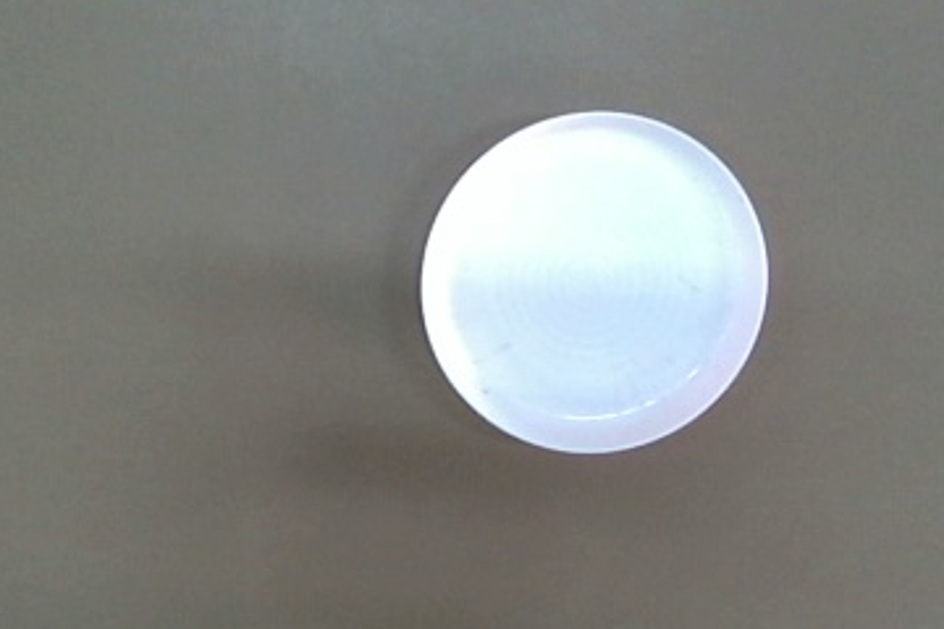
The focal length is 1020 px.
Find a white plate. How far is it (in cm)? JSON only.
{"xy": [593, 260], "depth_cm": 55.0}
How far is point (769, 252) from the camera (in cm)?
55.5
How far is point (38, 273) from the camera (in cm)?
55.6
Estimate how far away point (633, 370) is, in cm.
56.4
